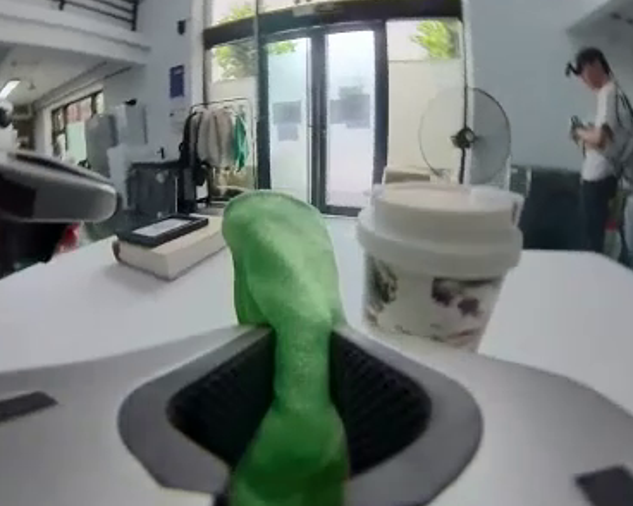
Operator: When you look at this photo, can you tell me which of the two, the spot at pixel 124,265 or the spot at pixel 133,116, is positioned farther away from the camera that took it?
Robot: spot at pixel 133,116
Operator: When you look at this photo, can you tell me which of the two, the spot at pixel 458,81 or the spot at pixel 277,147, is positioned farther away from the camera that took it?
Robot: spot at pixel 277,147
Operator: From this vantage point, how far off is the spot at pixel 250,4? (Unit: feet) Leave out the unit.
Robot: 8.1
